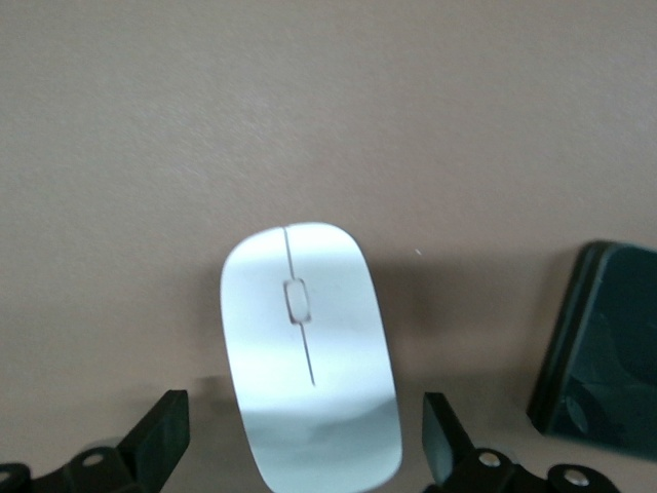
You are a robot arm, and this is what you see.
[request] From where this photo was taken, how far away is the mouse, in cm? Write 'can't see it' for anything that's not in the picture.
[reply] approximately 14.8 centimetres
